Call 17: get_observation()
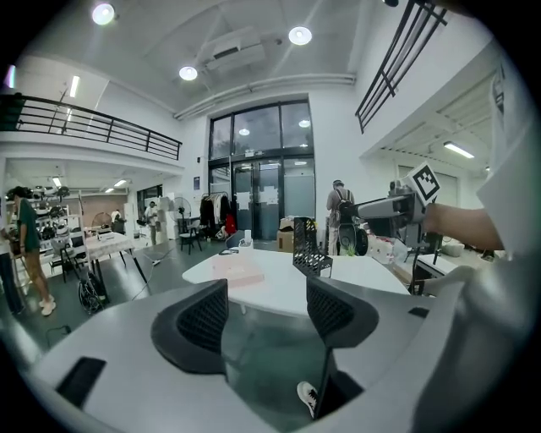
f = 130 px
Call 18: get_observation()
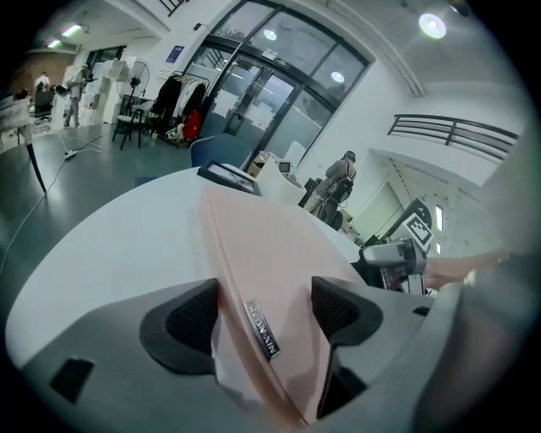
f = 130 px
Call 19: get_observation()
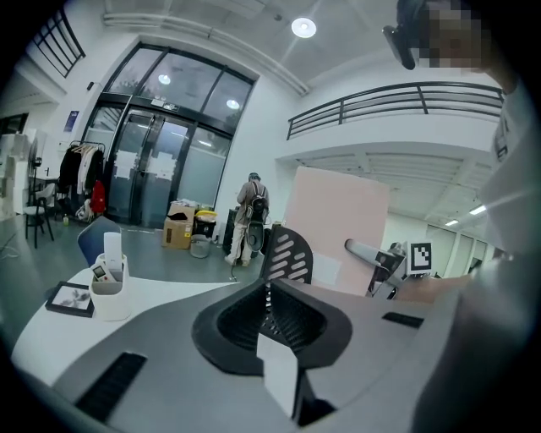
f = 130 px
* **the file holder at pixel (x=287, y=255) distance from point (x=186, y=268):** 1.84 m
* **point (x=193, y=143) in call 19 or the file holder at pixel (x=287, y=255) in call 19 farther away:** point (x=193, y=143) in call 19
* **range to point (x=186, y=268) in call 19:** 1.54 m
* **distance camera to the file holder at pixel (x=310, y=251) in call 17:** 0.67 m
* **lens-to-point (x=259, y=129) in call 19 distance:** 2.83 m
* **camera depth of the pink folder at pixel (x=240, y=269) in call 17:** 0.64 m
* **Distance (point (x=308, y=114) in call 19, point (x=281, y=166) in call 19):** 1.55 m
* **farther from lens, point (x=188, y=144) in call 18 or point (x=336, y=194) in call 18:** point (x=188, y=144) in call 18
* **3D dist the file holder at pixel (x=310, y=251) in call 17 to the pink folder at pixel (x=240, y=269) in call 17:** 0.39 m
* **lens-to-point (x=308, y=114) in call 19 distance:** 2.67 m
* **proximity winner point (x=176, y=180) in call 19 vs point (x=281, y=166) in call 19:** point (x=176, y=180) in call 19
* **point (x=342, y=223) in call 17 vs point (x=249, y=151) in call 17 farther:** point (x=249, y=151) in call 17
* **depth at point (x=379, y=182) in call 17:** 2.62 m
